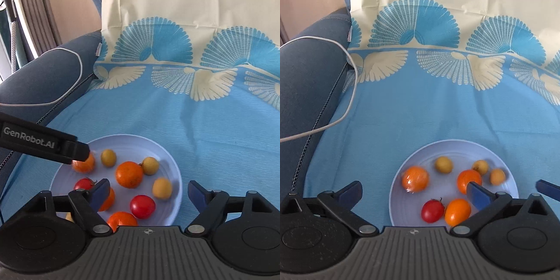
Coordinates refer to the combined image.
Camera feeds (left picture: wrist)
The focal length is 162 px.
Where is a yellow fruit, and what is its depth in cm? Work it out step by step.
Pixel: (162, 188)
Edges: (161, 199), (163, 177)
Apparent span = sqrt((163 - 161)^2 + (199 - 177)^2) = 22 px
True span ≈ 2.8 cm
Depth = focal length * true span / apparent span = 162 * 2.8 / 22 = 20.6 cm
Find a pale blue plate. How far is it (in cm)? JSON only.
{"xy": [172, 166], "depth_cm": 21.5}
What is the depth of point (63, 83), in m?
0.366
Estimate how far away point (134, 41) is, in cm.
43.2
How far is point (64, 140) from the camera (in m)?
0.087
